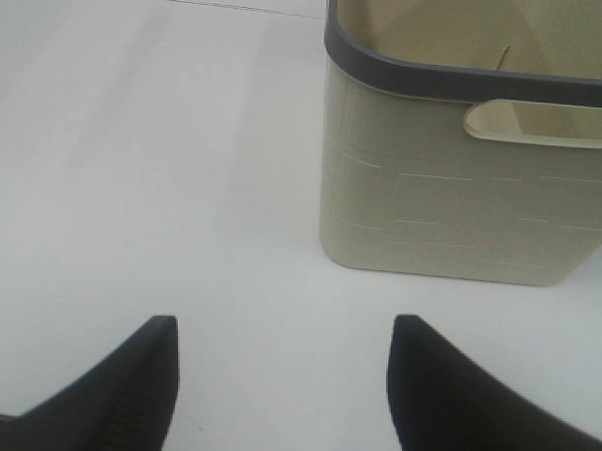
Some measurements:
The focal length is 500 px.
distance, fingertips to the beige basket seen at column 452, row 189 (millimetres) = 231
